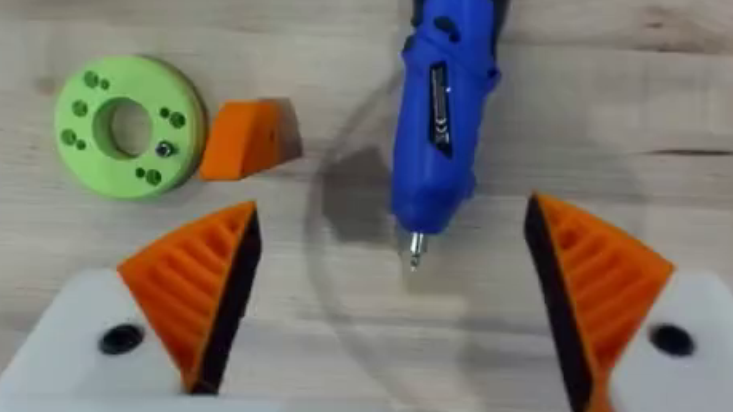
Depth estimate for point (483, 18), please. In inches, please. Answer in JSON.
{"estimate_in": 12.2}
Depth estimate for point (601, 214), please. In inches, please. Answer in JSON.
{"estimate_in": 14.1}
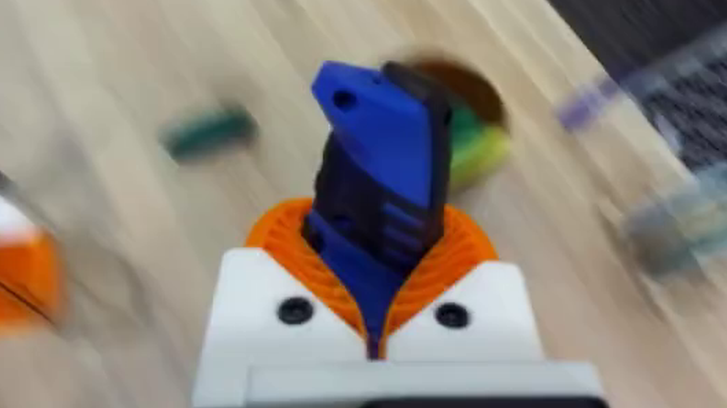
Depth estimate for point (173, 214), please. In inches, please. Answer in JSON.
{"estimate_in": 19.5}
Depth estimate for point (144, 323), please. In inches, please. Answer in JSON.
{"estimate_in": 18.3}
